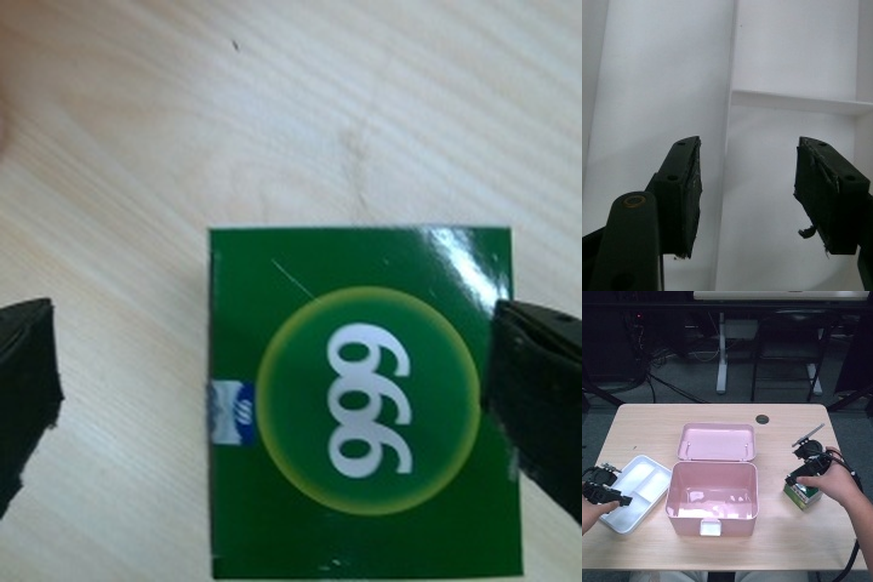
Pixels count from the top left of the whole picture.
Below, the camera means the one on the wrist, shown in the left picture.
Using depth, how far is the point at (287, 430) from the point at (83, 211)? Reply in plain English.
Measured point to point, the point at (287, 430) and the point at (83, 211) are 124 millimetres apart.

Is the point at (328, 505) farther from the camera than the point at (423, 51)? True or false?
false

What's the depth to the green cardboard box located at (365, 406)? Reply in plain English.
Looking through the camera, the green cardboard box located at (365, 406) is about 129 millimetres away.

